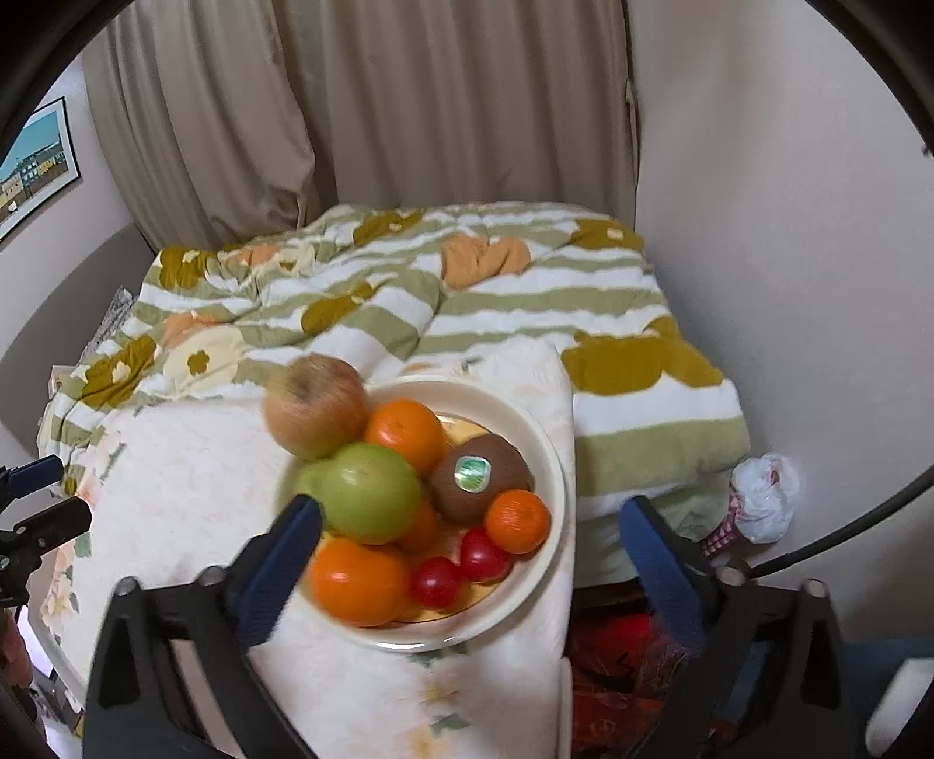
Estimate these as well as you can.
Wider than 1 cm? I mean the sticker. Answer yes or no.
Yes
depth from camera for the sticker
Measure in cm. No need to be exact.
21 cm
